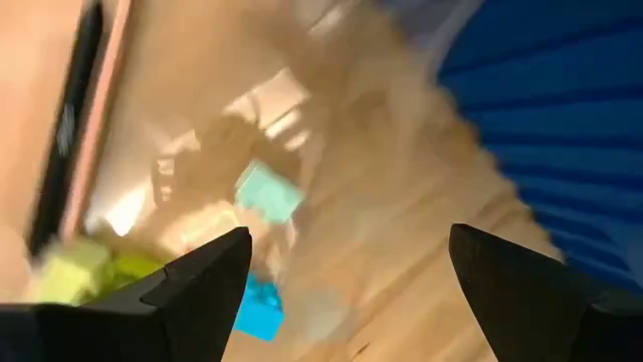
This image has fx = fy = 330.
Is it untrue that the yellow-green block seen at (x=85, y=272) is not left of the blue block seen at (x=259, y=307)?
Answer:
yes
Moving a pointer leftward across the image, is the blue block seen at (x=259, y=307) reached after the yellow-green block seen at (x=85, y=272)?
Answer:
no
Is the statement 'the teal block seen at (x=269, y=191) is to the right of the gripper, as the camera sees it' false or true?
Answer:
false
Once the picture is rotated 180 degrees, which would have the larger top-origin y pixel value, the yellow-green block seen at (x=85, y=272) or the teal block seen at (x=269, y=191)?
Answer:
the teal block
